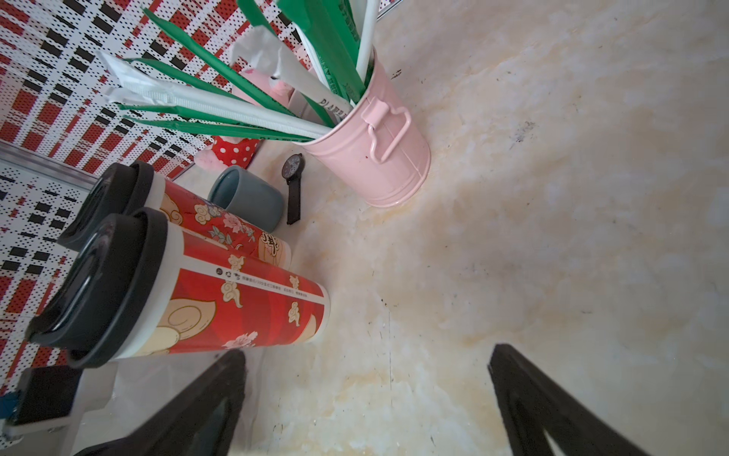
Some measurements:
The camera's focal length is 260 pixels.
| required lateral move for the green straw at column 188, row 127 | left |
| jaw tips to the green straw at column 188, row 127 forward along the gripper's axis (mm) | 93 |
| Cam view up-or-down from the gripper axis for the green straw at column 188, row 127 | up |
